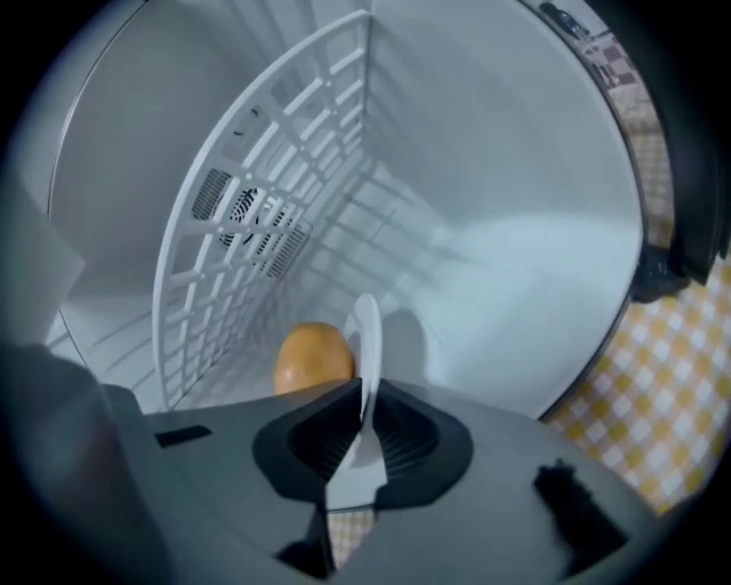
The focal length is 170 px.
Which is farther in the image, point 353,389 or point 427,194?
point 427,194

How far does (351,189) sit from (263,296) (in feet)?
0.634

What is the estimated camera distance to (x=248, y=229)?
0.109m

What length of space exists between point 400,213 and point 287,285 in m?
0.184

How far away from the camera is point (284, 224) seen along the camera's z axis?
0.165m

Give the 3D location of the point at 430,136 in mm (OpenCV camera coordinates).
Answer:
(47, -117, 99)

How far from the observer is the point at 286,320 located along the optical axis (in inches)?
9.84

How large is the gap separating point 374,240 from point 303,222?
3.76 inches

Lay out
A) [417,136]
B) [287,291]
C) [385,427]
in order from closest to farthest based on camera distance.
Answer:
[385,427] < [417,136] < [287,291]

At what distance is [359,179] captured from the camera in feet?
0.634

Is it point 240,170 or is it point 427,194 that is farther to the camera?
point 427,194

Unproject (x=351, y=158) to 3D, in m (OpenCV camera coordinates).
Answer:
(-0.020, -0.165, 0.179)

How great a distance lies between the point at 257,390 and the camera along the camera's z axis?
20.8 cm

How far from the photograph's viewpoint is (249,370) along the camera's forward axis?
0.223 metres

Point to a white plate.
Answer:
(367, 330)

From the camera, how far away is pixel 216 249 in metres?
0.205

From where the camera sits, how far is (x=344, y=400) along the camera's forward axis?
0.082 metres

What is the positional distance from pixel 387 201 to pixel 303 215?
105 millimetres
